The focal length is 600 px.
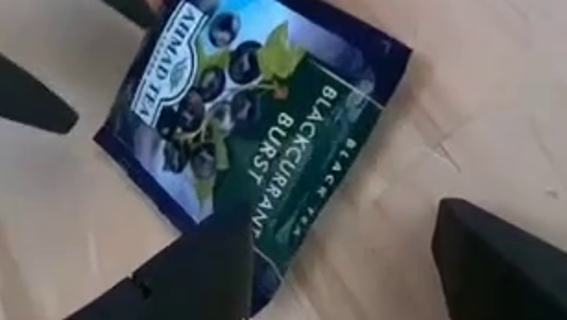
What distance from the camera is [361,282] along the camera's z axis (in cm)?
11.5

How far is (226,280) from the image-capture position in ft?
0.270

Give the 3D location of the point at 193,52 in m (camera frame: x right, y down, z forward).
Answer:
(-0.021, -0.025, 0.140)

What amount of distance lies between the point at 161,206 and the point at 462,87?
0.075 m

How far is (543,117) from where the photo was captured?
98 mm

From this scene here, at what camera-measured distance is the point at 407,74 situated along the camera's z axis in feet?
0.369

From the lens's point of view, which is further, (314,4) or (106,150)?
(106,150)

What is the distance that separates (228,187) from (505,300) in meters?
0.066

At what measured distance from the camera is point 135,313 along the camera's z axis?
0.216 ft

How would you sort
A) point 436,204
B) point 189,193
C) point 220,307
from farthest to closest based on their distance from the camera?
point 189,193 → point 436,204 → point 220,307

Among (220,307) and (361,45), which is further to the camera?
(361,45)

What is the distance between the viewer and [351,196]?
0.386 feet

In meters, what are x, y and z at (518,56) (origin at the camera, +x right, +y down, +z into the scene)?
(0.040, -0.018, 0.101)

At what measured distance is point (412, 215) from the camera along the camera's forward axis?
0.361ft

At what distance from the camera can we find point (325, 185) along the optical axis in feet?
0.383

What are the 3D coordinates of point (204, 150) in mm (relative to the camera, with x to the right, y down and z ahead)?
(-18, -2, 136)

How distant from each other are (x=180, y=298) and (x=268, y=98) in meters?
0.063

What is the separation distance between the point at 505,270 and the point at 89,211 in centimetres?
11.8

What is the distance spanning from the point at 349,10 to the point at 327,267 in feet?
0.171

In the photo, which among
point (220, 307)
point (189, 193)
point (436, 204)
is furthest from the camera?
point (189, 193)

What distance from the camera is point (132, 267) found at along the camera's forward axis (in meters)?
0.153

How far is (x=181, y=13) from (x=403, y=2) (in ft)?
0.186

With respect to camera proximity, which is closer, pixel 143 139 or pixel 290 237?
pixel 290 237
